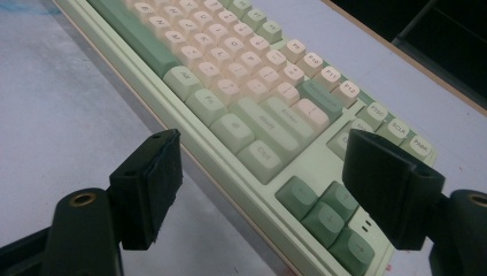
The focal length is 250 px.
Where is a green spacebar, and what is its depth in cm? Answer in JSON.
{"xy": [149, 48], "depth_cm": 16.4}
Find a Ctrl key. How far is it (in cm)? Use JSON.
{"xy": [259, 158], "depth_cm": 13.7}
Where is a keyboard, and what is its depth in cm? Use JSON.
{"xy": [264, 107], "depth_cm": 16.6}
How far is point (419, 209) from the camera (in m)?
0.070
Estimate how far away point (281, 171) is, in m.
0.145
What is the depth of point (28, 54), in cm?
16.4
